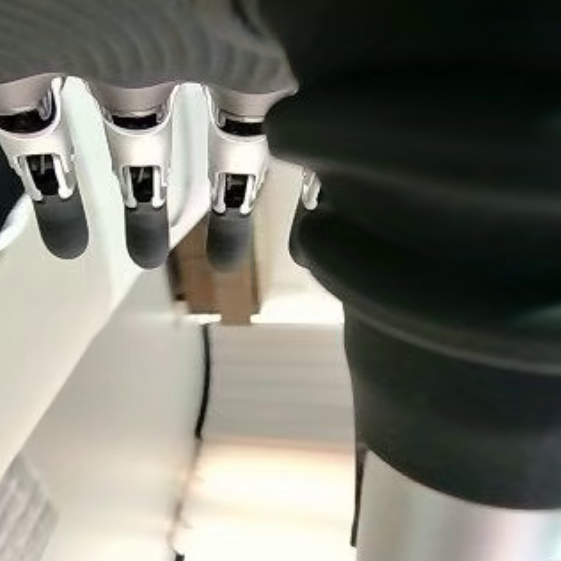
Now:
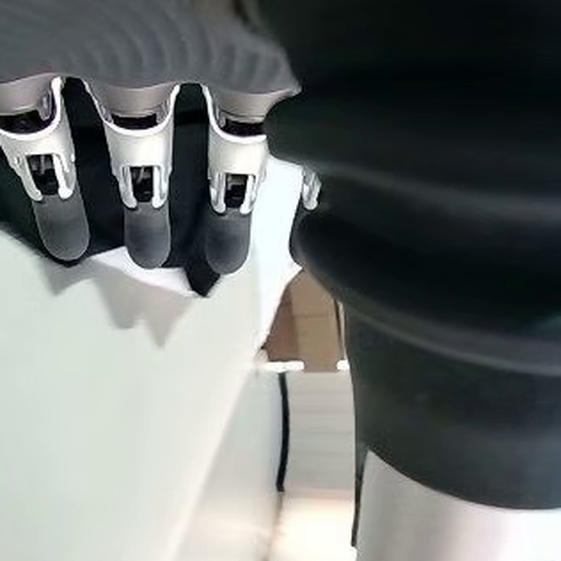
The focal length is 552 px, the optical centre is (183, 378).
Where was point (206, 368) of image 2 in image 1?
[23, 333]
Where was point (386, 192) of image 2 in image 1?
on the gripper
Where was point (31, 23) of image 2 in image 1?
on the gripper
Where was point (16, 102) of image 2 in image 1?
on the gripper
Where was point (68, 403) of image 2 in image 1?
out of view
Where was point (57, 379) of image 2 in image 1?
out of view
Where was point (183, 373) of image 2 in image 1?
out of view
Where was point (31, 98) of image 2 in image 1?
on the gripper
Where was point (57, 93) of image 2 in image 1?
on the gripper
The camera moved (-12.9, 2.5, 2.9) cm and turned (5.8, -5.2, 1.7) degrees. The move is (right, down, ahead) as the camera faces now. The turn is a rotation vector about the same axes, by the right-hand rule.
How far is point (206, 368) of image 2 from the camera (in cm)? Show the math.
Same point in image 1: (23, 333)
Lens distortion: small
Corrected for the turn = (23, 333) rotated by (-5.8, 5.2, -1.7) degrees = (76, 393)
Parallax in x = 76 - 206 = -130 px
Pixels from centre = 76 - 183 = -107 px
Depth = (focal length * move right - pixels from centre * move ahead) / parallax = (552 * (-12.9) - (-107) * 2.9) / (-130) = (-7120.8 - (-310.3)) / (-130) = -6810.5 / (-130) = 52.4 cm
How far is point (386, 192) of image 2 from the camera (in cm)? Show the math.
Same point in image 1: it moves with the camera, so can't triangulate
Estimated depth ≈ 6.2 cm
